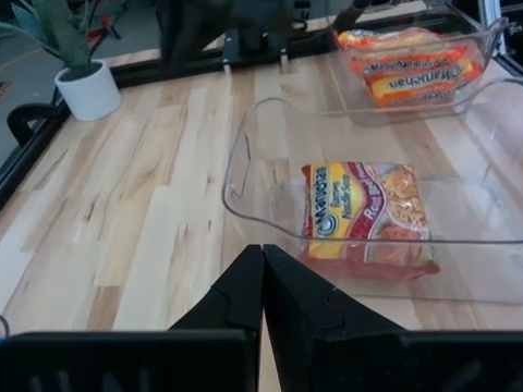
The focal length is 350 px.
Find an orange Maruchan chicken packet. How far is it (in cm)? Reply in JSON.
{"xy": [424, 87], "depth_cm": 44.9}
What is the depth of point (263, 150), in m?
0.50
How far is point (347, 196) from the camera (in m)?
0.34
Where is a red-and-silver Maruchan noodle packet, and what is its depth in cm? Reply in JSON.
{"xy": [363, 200], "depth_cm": 32.7}
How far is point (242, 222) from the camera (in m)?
0.41
